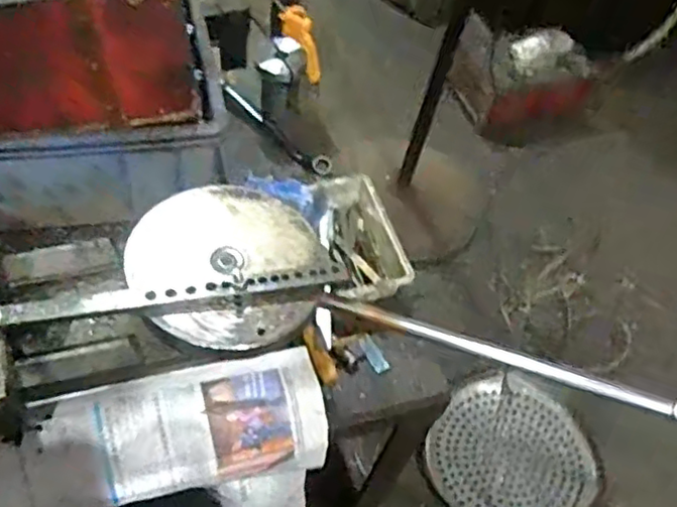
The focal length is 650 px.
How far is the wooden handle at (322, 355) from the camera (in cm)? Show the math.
Edges: (308, 325), (333, 385)
True size ≈ 6.8 cm
Size in the image = √((333 - 308)² + (385 - 325)²) = 65 px
Distance = focal length · true size / size in the image = 650 · 6.8 / 65 = 68.0 cm
